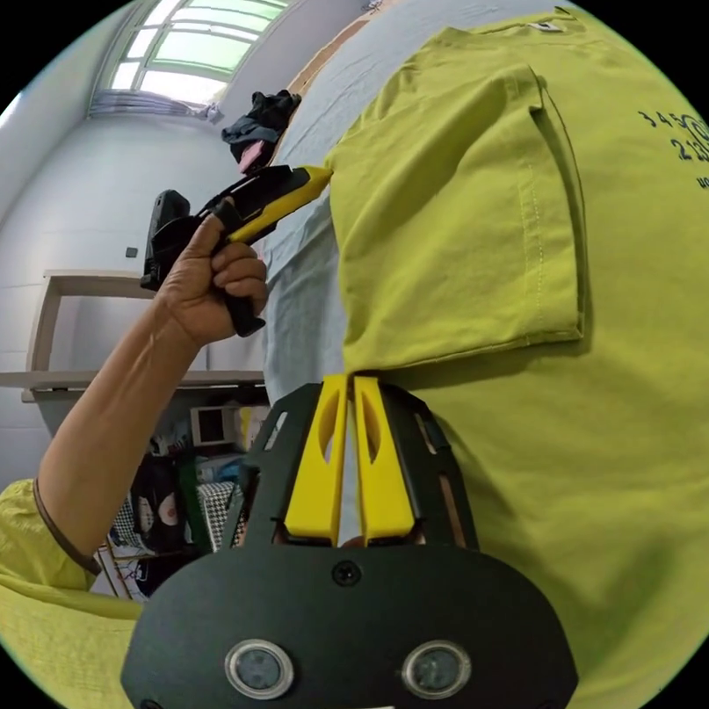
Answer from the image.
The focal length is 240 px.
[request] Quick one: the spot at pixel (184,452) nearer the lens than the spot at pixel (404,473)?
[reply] No.
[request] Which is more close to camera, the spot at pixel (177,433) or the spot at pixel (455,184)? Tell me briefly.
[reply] The spot at pixel (455,184) is closer.
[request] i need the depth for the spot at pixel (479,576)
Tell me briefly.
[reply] 1.4 inches from the camera.
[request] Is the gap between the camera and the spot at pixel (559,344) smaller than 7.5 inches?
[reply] Yes.
